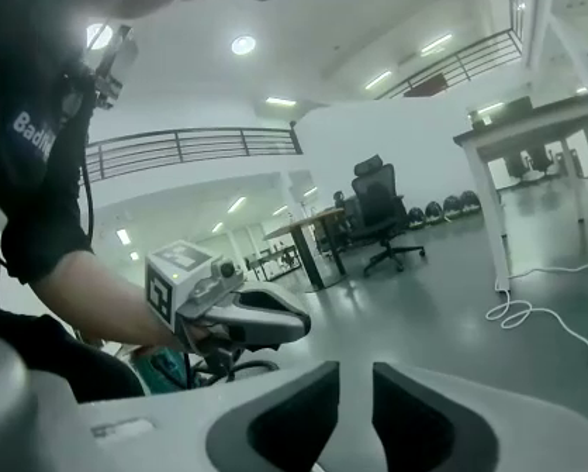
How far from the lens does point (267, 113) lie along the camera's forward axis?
17.018ft

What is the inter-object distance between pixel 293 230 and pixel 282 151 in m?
3.387

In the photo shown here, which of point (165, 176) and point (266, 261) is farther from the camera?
point (266, 261)

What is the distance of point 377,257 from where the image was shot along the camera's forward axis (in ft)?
6.498

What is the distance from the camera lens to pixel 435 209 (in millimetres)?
3168

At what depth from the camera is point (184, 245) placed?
0.912 ft

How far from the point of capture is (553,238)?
0.753 meters

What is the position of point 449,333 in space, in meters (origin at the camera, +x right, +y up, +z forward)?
(0.584, -0.380, 0.619)

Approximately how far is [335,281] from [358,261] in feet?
2.307

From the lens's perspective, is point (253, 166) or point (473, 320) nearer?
point (473, 320)

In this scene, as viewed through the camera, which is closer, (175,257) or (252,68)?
(175,257)

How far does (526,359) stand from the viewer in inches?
11.80

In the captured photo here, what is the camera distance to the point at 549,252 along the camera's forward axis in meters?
0.665

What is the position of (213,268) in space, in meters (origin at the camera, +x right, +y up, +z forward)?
(-0.097, -0.037, 0.256)

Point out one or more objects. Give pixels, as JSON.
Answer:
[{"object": "white table", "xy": [564, 137]}]

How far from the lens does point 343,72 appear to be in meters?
4.967

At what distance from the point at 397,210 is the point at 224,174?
334.0cm

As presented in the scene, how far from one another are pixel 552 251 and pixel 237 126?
5.428 m
